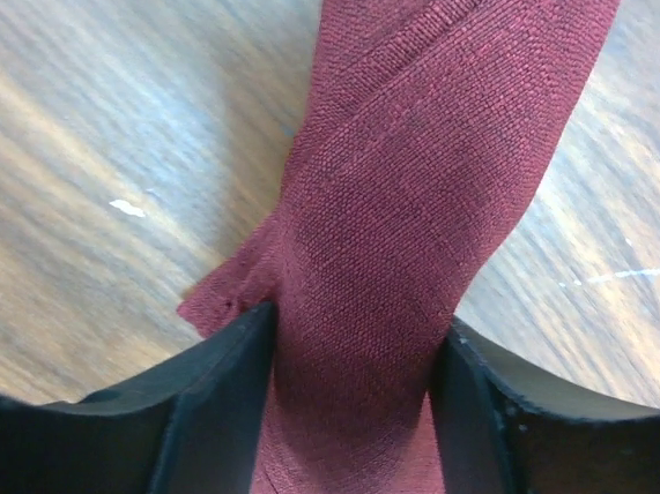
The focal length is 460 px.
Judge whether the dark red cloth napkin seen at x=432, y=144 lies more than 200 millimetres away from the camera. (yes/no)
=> no
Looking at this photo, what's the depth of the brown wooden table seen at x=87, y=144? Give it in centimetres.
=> approx. 12.9 centimetres
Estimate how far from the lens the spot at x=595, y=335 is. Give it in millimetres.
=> approx. 158 millimetres
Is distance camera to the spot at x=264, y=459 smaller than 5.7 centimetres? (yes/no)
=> no
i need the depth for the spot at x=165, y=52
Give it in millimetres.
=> approx. 119 millimetres
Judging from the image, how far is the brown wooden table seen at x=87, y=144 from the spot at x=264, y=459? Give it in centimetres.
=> approx. 10.5 centimetres
